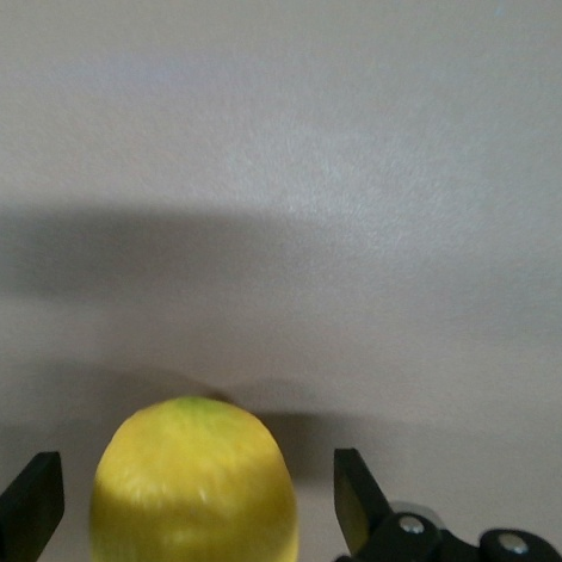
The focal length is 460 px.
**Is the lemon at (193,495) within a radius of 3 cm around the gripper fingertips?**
no

